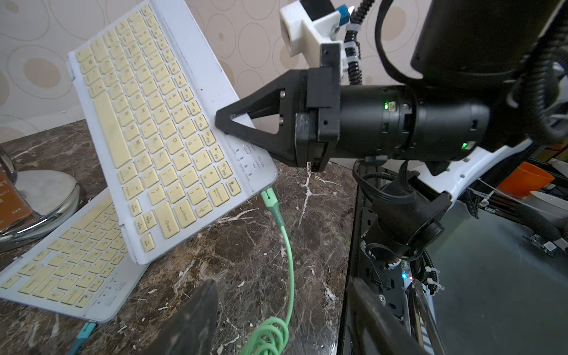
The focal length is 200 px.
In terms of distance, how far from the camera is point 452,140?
14.2 centimetres

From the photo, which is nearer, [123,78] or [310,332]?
[123,78]

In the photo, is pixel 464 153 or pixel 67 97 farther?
pixel 67 97

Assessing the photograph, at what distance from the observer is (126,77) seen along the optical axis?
0.21 m

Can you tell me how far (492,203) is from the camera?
508 mm

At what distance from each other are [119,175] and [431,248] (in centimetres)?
51.2

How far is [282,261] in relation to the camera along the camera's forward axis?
1.053 ft

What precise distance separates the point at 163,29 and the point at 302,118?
7.70 inches

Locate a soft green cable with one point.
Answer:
[289, 255]

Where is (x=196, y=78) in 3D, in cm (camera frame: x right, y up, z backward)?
(-8.3, 9.0, -19.5)

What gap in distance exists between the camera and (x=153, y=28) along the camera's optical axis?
8.39 inches

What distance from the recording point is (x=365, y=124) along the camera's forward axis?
145 mm

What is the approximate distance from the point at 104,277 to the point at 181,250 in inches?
3.56

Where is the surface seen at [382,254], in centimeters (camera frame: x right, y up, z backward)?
(16.7, -11.9, -32.8)

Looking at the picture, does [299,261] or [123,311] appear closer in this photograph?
[123,311]

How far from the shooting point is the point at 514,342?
0.29 metres

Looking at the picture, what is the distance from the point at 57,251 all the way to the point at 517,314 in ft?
2.28

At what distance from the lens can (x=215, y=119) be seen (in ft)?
0.59
